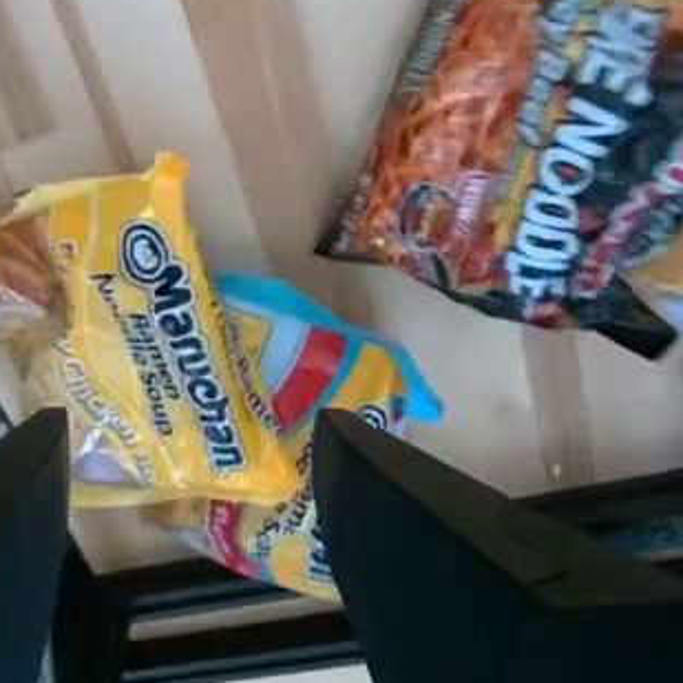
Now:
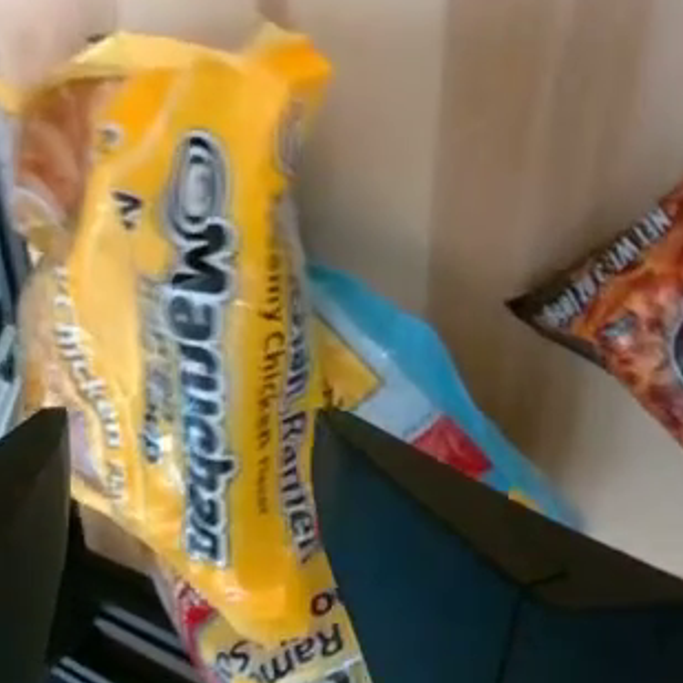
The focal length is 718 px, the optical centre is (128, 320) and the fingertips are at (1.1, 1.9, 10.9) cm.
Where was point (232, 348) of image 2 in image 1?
[205, 329]
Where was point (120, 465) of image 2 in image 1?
[144, 452]
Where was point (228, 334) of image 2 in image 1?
[200, 323]
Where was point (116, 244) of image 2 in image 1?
[102, 307]
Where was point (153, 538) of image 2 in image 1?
[187, 484]
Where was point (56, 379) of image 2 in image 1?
[77, 418]
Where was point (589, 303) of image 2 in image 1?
[355, 231]
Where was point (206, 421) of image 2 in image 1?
[205, 379]
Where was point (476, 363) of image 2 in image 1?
[315, 289]
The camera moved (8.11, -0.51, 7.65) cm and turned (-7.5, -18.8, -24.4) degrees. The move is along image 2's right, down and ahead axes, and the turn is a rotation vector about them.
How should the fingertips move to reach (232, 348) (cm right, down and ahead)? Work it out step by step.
Same point in image 1: (205, 329)
Lens distortion: small
With the camera's turn undone = (205, 329) rotated by (7.5, 18.8, 24.4) degrees = (464, 321)
Parallax in x = 464 - 232 = 232 px
Pixels from centre = 464 - 128 = 336 px
Depth = (focal length * move right - pixels from centre * move ahead) / parallax = (718 * 8.11 - 336 * 7.65) / 232 = (5822.98 - 2570.4) / 232 = 3252.58 / 232 = 14.0 cm
Right of the camera = (x - centre x) * depth / focal length = (232 - 128) * 14.0 / 718 = 2.0 cm
Down from the camera = (y - centre y) * depth / focal length = (348 - 320) * 14.0 / 718 = 0.5 cm
From the fingertips = (right, down, depth) - fingertips = (2.0, 0.5, 14.0) - (1.1, 1.9, 10.9) = (0.9, -1.4, 3.1) cm
Between the fingers? no
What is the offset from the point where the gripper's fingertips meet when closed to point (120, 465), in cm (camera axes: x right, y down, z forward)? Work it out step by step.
Same point in image 1: (144, 452)
Lens distortion: small
With the camera's turn undone = (144, 452) rotated by (7.5, 18.8, 24.4) degrees = (341, 408)
Parallax in x = 341 - 120 = 221 px
Pixels from centre = 341 - 128 = 213 px
Depth = (focal length * move right - pixels from centre * move ahead) / parallax = (718 * 8.11 - 213 * 7.65) / 221 = (5822.98 - 1629.45) / 221 = 4193.53 / 221 = 19.0 cm
Right of the camera = (x - centre x) * depth / focal length = (120 - 128) * 19.0 / 718 = -0.2 cm
Down from the camera = (y - centre y) * depth / focal length = (465 - 320) * 19.0 / 718 = 3.8 cm
From the fingertips = (right, down, depth) - fingertips = (-0.2, 3.8, 19.0) - (1.1, 1.9, 10.9) = (-1.3, 1.9, 8.1) cm
Between the fingers? no
